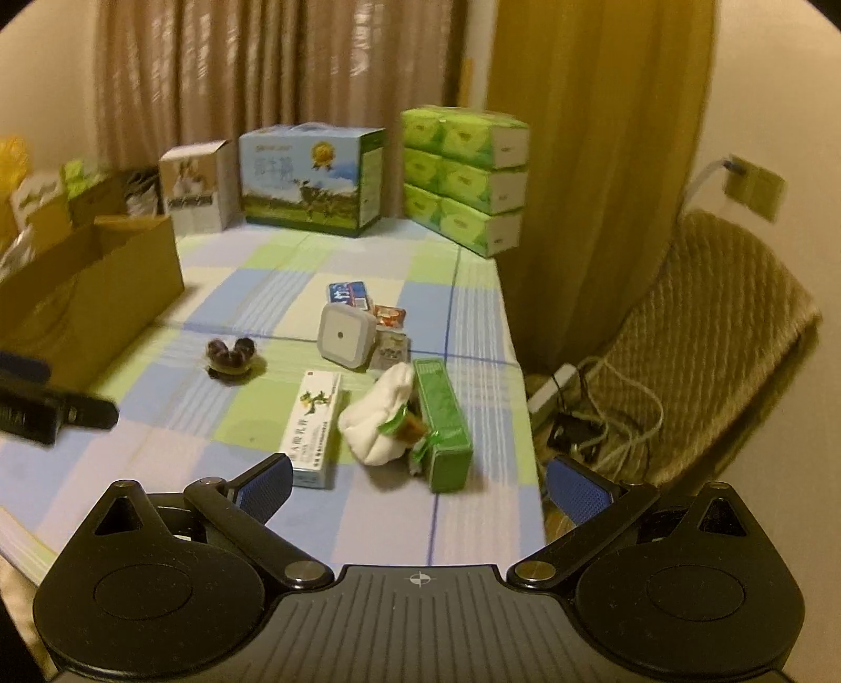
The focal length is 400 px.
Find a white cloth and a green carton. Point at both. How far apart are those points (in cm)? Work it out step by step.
White cloth: at (360, 421), depth ≈ 32.2 cm
Green carton: at (448, 449), depth ≈ 29.7 cm
Gap across the image ≈ 7.2 cm
Depth gap = 32.2 − 29.7 = 2.5 cm
Distance = √(gap across the image² + depth gap²) = √(7.2² + 2.5²) = 7.6 cm
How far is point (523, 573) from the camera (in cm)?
5.7
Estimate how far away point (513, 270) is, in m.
0.88
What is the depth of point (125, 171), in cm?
125.7
